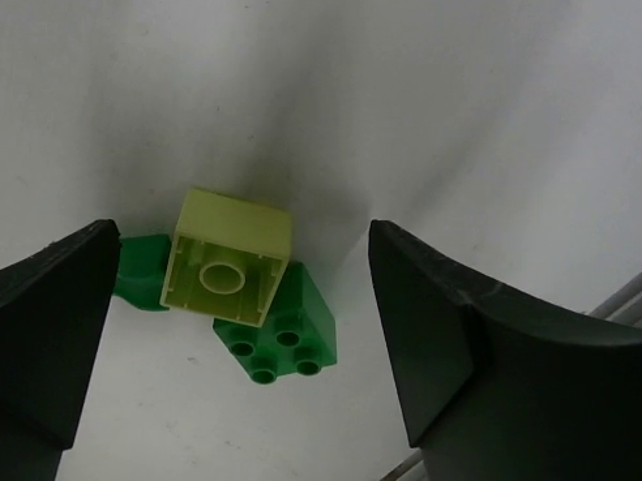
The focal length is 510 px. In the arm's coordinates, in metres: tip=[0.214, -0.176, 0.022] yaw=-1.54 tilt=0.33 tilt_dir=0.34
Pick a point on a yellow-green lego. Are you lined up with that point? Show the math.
Yellow-green lego: pixel (231, 245)
Where the gripper would land: (239, 231)
Error right in the image: about -0.001 m
Error up in the image: about 0.006 m (as if seen from straight overhead; perspective puts the point's pixel below the landing spot)
Image right, in the arm's axes = (cos(yaw), sin(yaw)) = (cos(-1.54), sin(-1.54)) = (0.031, -1.000)
Image up, in the arm's axes = (-sin(yaw), cos(yaw)) = (1.000, 0.031)
Move = error right * image right + error up * image up = -0.001 * (0.031, -1.000) + 0.006 * (1.000, 0.031) = (0.006, 0.001) m
Goal = tip + move = (0.214, -0.176) + (0.006, 0.001) = (0.220, -0.175) m
Length of the move = sqrt(0.006^2 + 0.001^2) = 0.006 m
Lined up (within 0.02 m)? 0.006 < 0.02, so yes
